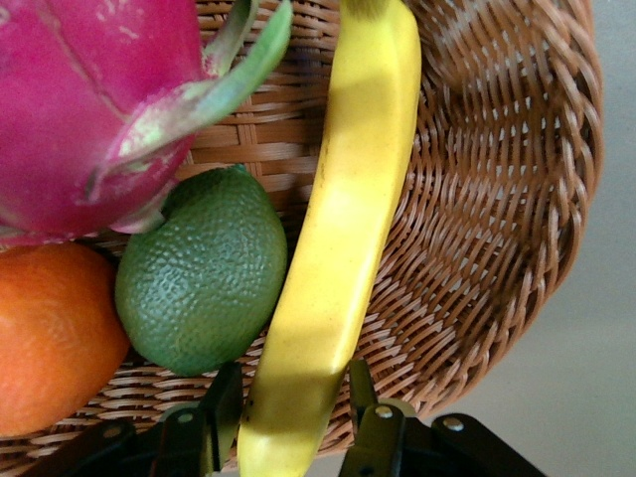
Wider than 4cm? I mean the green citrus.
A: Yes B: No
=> A
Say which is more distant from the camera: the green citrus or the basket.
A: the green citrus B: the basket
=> B
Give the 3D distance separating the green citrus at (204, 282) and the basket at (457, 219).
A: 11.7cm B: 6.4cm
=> A
